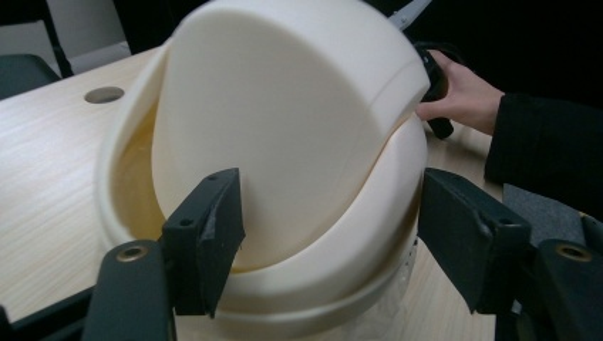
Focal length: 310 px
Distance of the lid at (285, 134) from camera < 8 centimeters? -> no
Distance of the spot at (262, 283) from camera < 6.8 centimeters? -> no
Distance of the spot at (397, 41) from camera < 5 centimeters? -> no
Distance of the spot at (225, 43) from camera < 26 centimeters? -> yes
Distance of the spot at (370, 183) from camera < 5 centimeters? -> no
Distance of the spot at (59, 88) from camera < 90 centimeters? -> yes
